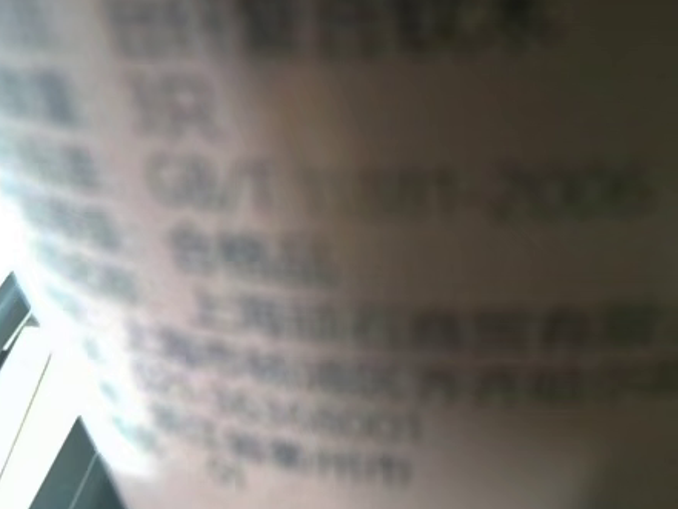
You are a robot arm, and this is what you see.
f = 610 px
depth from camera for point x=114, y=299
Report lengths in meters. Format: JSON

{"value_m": 0.077}

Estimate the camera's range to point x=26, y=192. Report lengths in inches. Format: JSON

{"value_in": 2.9}

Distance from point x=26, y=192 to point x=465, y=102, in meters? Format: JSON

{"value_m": 0.051}

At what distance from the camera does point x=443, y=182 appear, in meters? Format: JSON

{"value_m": 0.061}

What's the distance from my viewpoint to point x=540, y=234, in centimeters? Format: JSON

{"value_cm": 6.1}

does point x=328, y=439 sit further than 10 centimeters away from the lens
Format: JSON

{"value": false}

